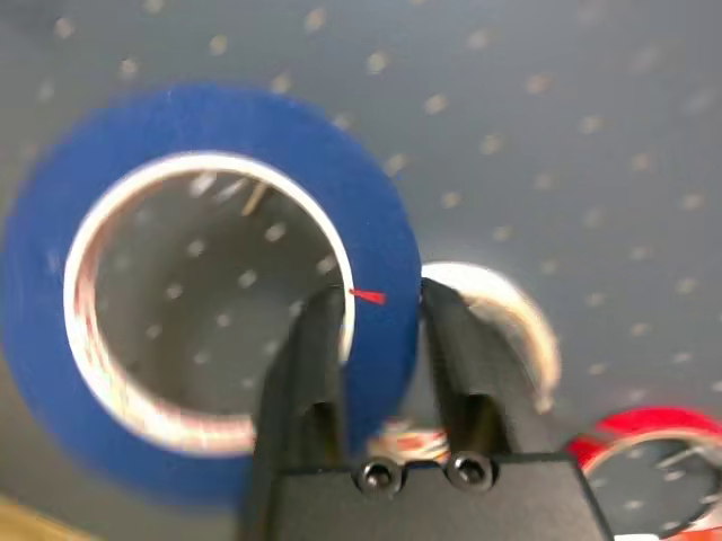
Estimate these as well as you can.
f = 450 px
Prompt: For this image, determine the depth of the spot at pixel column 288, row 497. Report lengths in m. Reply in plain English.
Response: I'd say 0.064 meters.

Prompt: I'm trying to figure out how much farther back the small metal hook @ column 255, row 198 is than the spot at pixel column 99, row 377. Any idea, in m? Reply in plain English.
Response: Estimated 0.088 meters.

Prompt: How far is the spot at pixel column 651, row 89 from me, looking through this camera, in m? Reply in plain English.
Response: About 0.177 meters.

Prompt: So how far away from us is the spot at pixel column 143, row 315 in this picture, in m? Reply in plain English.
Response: Estimated at 0.239 meters.

